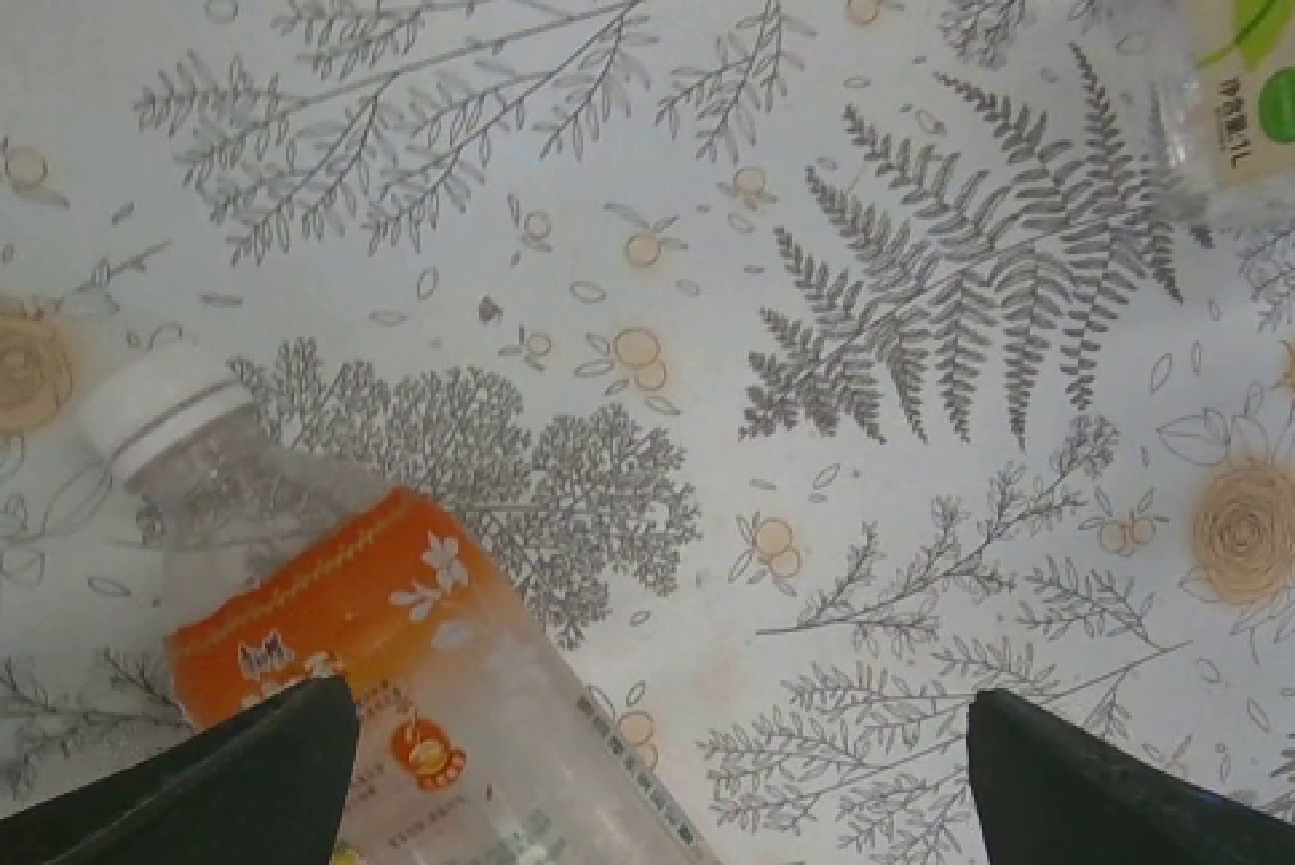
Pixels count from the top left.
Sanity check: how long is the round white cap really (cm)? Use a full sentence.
The estimated length of the round white cap is 2.7 centimeters.
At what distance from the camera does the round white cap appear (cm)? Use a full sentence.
Relative to the camera, the round white cap sits at a depth of 19.5 centimeters.
